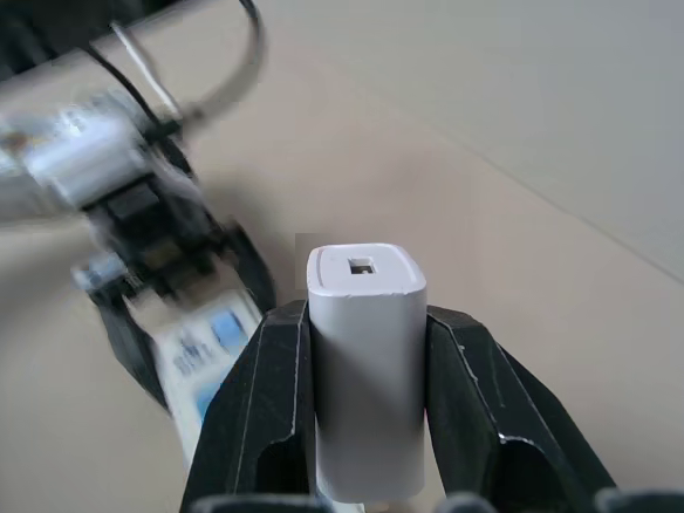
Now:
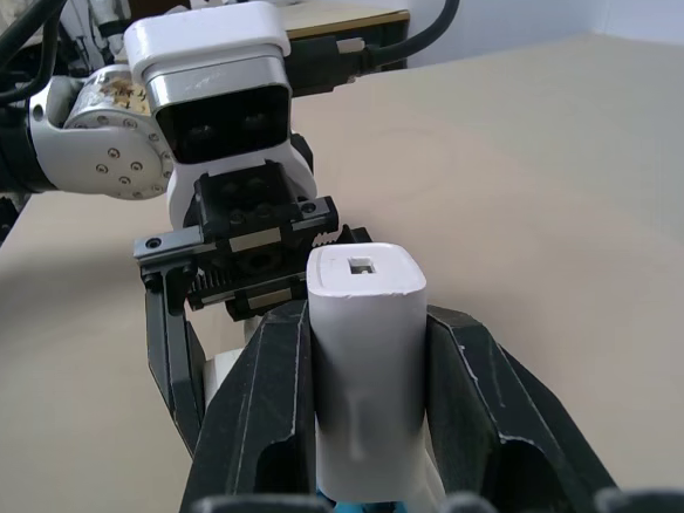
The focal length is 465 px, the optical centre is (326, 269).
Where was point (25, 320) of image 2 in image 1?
[3, 323]
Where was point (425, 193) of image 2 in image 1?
[299, 139]
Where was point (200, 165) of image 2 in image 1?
[110, 216]
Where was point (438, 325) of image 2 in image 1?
on the gripper
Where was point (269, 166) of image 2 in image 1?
[159, 203]
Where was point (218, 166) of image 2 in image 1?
[123, 213]
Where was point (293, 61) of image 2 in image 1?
[154, 135]
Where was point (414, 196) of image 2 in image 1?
[289, 143]
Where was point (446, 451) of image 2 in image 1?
on the gripper
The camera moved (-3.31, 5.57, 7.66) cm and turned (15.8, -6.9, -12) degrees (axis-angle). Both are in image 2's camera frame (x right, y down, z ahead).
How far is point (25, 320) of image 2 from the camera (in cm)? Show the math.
Same point in image 1: (3, 323)
Lens distortion: small
Corrected for the turn = (3, 323) rotated by (-15.8, 6.9, 12) degrees = (49, 387)
Parallax in y = 387 - 320 = 67 px
Pixels from centre = 387 - 269 = 118 px
Depth = (focal length * move down - pixels from centre * move ahead) / parallax = (465 * 5.57 - 118 * 7.66) / 67 = (2590.05 - 903.88) / 67 = 1686.17 / 67 = 25.2 cm
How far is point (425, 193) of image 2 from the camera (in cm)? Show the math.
Same point in image 1: (299, 139)
Lens distortion: small
Corrected for the turn = (299, 139) rotated by (-15.8, 6.9, 12) degrees = (368, 273)
Parallax in y = 273 - 193 = 80 px
Pixels from centre = 273 - 269 = 4 px
Depth = (focal length * move down - pixels from centre * move ahead) / parallax = (465 * 5.57 - 4 * 7.66) / 80 = (2590.05 - 30.64) / 80 = 2559.41 / 80 = 32.0 cm
